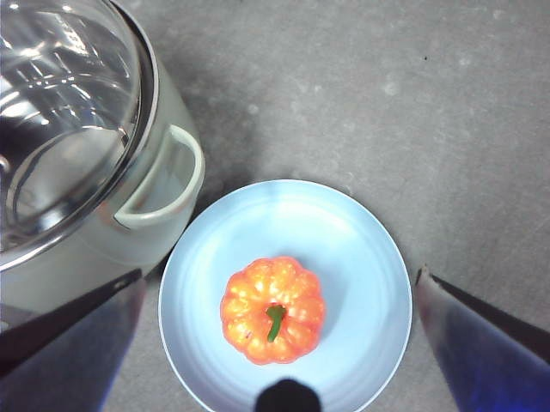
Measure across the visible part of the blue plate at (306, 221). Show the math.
Physical span ≈ 20.0 cm
Opposite edges: (160, 296), (410, 296)
Span in pixels = 410 - 160 = 250 px
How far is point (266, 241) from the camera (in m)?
0.351
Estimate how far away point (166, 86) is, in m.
0.266
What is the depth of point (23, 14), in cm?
30.2
